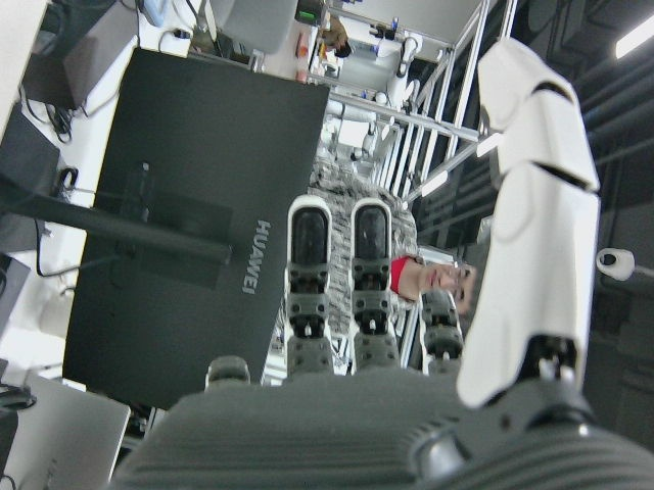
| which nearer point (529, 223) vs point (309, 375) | Point (529, 223) |
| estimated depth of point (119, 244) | 71.3 cm |
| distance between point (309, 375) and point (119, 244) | 66.3 cm |
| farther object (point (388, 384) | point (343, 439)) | Point (388, 384) |
